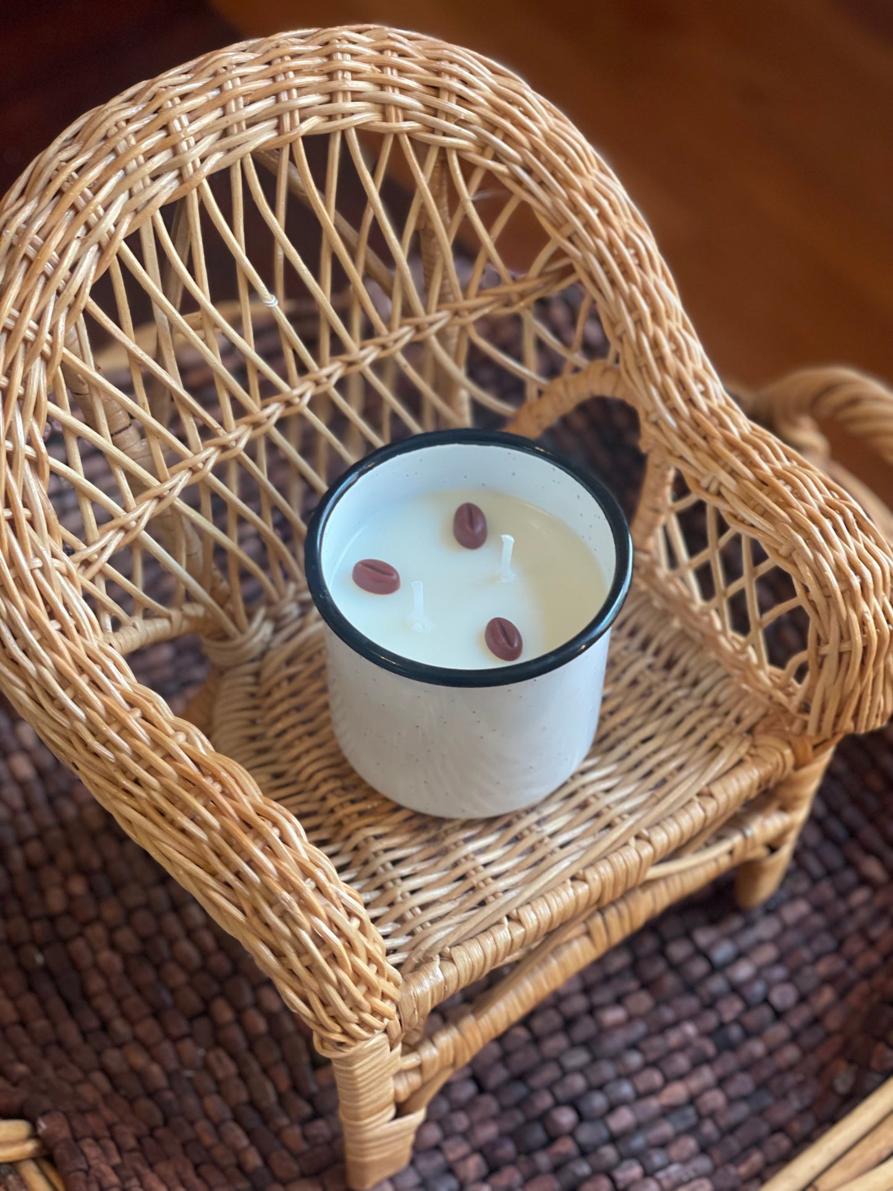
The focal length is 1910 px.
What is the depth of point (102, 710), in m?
0.474
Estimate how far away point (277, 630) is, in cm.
60.0
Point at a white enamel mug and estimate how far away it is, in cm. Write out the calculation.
Pixel: (448, 705)
Edges: (462, 816), (473, 430)
Span in the image = √((473 - 462)² + (816 - 430)²) = 386 px
Real span ≈ 10.3 cm
Depth = focal length · real span / span in the image = 1910 · 10.3 / 386 = 51.0 cm
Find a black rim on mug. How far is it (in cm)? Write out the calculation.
Pixel: (442, 670)
Edges: (304, 561), (630, 573)
Span in the image = √((630 - 304)² + (573 - 561)²) = 326 px
Real span ≈ 8.4 cm
Depth = focal length · real span / span in the image = 1910 · 8.4 / 326 = 49.2 cm
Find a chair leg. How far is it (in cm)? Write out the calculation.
Pixel: (782, 850)
Edges: (746, 909), (827, 750)
Span in the image = √((827 - 746)² + (909 - 750)²) = 178 px
Real span ≈ 5.8 cm
Depth = focal length · real span / span in the image = 1910 · 5.8 / 178 = 62.2 cm
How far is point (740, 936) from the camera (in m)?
0.648
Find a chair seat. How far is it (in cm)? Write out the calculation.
Pixel: (516, 848)
Edges: (268, 796), (773, 777)
Span in the image = √((773 - 268)² + (796 - 777)²) = 505 px
Real span ≈ 14.5 cm
Depth = focal length · real span / span in the image = 1910 · 14.5 / 505 = 54.8 cm
